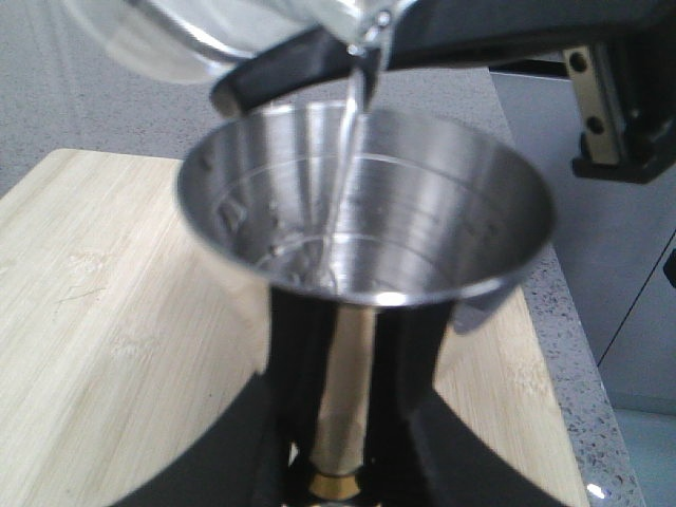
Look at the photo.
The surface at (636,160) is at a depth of 109 millimetres.
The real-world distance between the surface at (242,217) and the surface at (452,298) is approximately 60 millimetres.
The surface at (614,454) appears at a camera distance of 210 millimetres.
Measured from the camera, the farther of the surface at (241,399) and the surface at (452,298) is the surface at (241,399).
